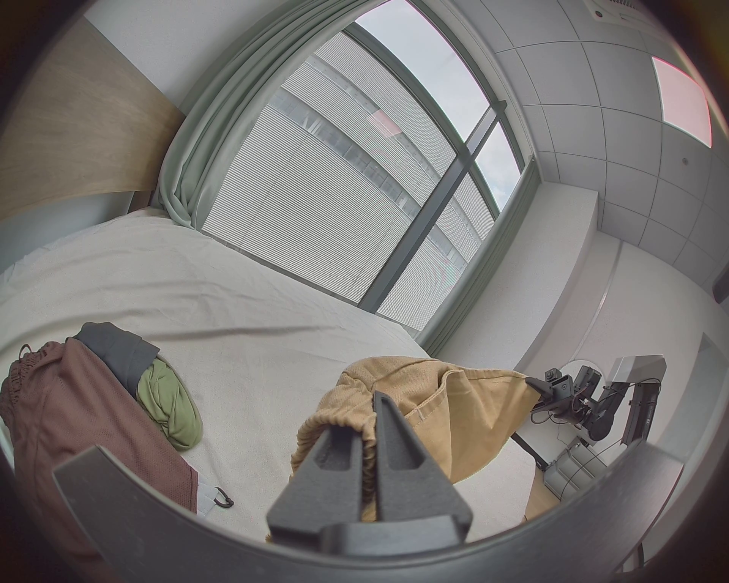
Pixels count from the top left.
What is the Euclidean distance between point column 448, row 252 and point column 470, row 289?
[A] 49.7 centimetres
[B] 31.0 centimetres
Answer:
A
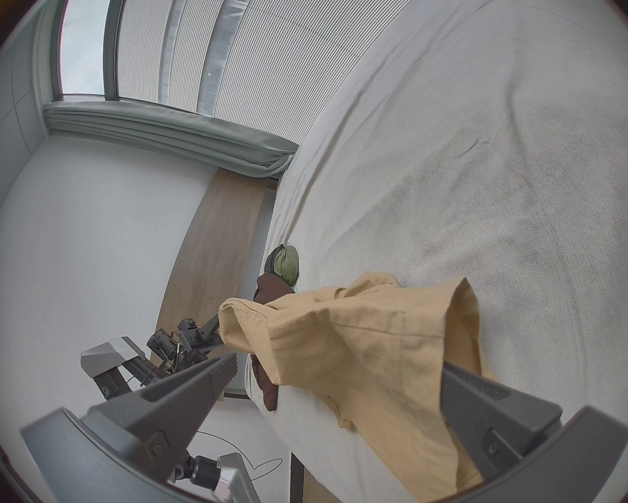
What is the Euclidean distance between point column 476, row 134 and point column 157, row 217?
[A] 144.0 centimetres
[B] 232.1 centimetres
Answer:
A
